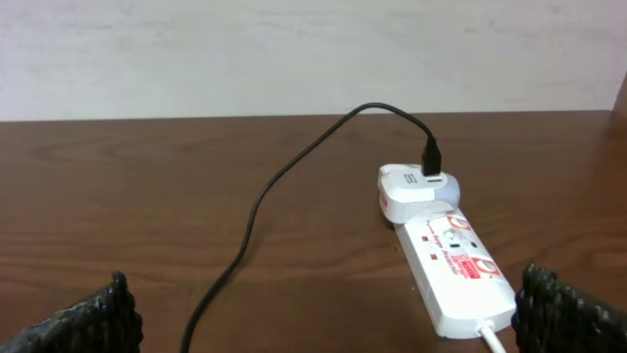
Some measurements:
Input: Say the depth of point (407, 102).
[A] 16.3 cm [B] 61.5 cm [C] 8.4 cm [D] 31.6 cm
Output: [B]
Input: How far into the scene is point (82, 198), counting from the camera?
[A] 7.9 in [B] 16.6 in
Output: [B]
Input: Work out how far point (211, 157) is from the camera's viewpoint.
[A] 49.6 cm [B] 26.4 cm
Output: [A]
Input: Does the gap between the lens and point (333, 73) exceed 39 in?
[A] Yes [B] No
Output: [B]
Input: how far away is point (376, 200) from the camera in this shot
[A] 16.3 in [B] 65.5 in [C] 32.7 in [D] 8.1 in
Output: [A]
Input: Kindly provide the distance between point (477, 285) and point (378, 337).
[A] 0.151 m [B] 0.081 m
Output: [B]
